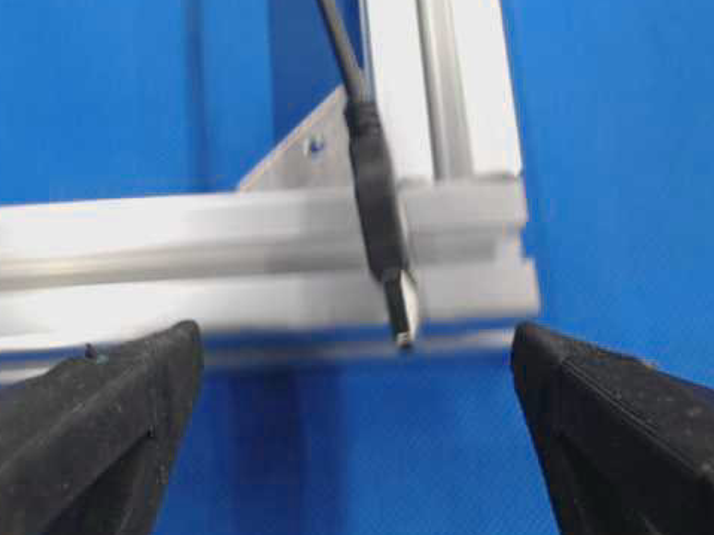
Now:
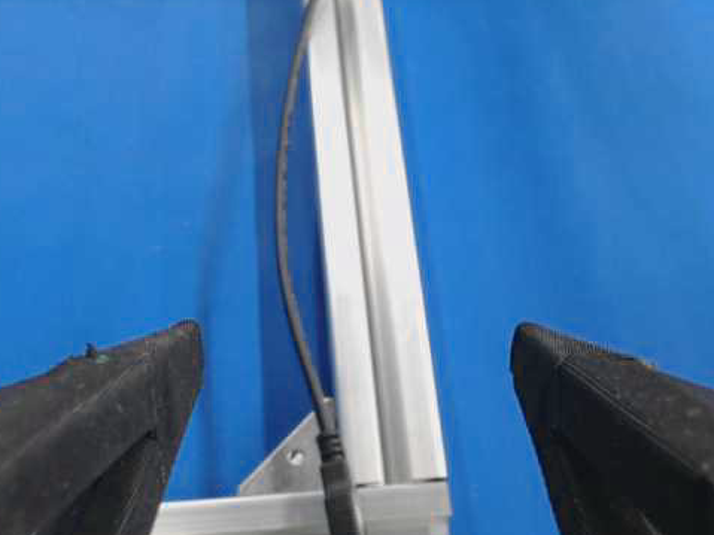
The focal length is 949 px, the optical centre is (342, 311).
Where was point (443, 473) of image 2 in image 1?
[516, 165]
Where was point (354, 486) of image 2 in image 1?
[395, 179]
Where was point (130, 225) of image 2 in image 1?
out of view
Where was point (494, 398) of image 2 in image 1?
[577, 91]
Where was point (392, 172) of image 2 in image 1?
out of view
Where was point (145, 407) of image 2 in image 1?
on the gripper
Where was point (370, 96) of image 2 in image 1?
out of view
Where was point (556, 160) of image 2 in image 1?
out of view
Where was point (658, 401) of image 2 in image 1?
on the gripper
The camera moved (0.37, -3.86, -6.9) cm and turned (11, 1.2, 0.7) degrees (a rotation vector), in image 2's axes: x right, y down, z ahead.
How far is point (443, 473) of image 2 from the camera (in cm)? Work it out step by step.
Match in image 1: (516, 165)
Lens distortion: small
With the camera's turn undone = (516, 165) rotated by (-11, -1.2, -0.7) degrees = (493, 347)
Disparity in y = 347 - 473 = -126 px
Pixels from centre = 347 - 311 = 36 px
Depth = (focal length × move down - pixels from centre × move ahead) / disparity = (949 × (-3.86) - 36 × (-6.9)) / (-126) = (-3663.14 - (-248.4)) / (-126) = -3414.74 / (-126) = 27.1 cm
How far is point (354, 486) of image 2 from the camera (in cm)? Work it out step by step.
Match in image 1: (395, 179)
Lens distortion: small
With the camera's turn undone = (395, 179) rotated by (-11, -1.2, -0.7) degrees = (374, 362)
Disparity in y = 362 - 486 = -124 px
Pixels from centre = 362 - 311 = 51 px
Depth = (focal length × move down - pixels from centre × move ahead) / disparity = (949 × (-3.86) - 51 × (-6.9)) / (-124) = (-3663.14 - (-351.9)) / (-124) = -3311.24 / (-124) = 26.7 cm
